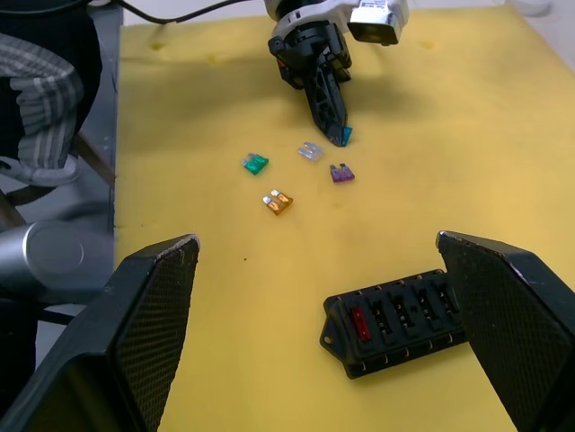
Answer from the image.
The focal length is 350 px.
Between the red fuse located at 358,325 and the spot at pixel 240,157, the object deeper in the scene is the spot at pixel 240,157.
Comparing how far the spot at pixel 371,78 and the spot at pixel 134,340 are from the camera, the nearer is the spot at pixel 134,340.
In camera coordinates, the spot at pixel 340,147 has a depth of 32 centimetres.
The distance between the lens and the spot at pixel 304,69 is 33 centimetres.
Between the spot at pixel 333,77 and the spot at pixel 61,71, the one that lies farther from the camera is the spot at pixel 61,71.
